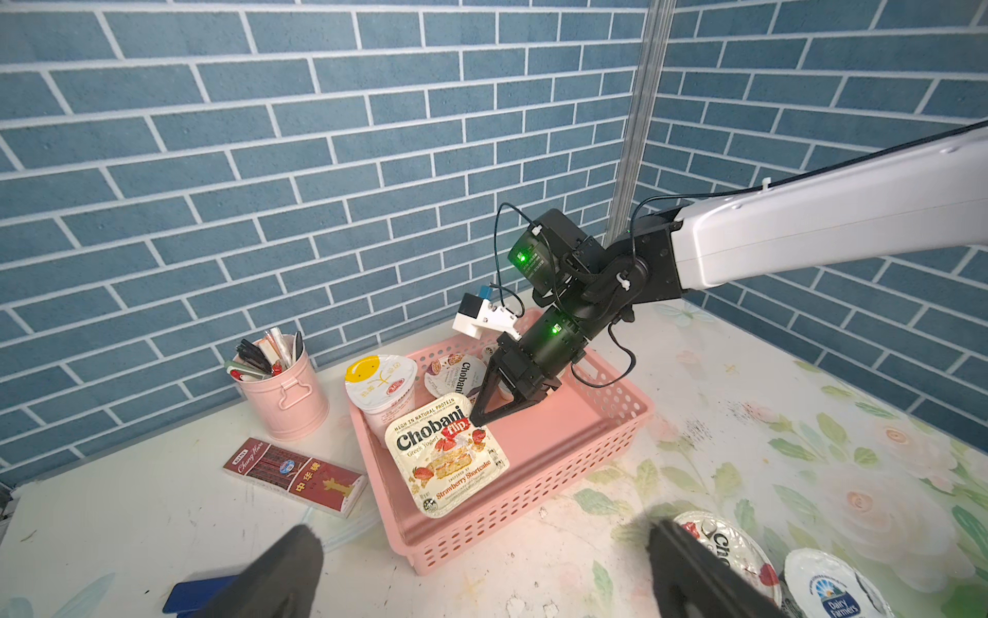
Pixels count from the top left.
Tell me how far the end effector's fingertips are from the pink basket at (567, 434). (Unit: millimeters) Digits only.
424

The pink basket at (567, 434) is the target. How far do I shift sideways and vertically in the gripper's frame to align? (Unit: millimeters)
right by 121, down by 257

